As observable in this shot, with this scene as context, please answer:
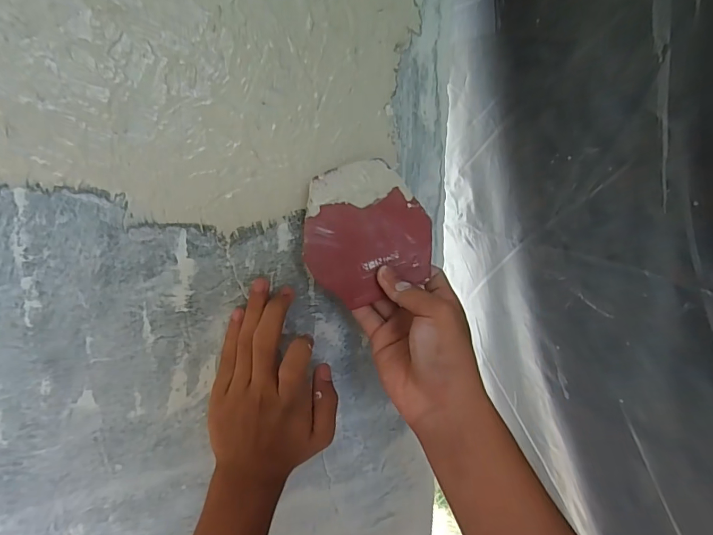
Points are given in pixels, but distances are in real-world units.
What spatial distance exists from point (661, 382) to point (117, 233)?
1.441 ft

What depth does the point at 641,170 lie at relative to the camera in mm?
307

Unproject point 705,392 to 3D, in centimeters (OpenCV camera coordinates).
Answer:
(26.9, 9.6, 32.3)

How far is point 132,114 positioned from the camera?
262 mm

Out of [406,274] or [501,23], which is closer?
[406,274]

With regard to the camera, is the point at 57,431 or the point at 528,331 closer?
the point at 57,431

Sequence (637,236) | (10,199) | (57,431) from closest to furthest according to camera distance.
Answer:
1. (10,199)
2. (57,431)
3. (637,236)

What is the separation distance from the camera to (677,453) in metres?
0.364

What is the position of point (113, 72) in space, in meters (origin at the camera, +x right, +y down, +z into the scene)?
(-0.146, -0.117, 0.252)

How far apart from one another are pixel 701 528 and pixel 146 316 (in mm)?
497

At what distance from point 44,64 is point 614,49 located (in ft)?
1.197

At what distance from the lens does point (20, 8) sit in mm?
228

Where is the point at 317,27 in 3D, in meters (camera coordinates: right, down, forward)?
(-0.027, -0.166, 0.291)

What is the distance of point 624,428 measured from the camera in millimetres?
405

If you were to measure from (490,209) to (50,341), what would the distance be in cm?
40.4

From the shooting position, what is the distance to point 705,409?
328mm

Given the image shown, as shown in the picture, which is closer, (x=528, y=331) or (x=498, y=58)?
(x=498, y=58)

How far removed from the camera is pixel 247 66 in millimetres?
282

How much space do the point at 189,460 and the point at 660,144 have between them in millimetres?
420

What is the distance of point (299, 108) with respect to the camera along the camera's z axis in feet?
0.991

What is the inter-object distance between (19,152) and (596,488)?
0.600 meters

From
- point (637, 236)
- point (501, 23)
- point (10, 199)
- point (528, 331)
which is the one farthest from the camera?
point (528, 331)

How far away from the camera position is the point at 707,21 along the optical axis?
0.244 meters
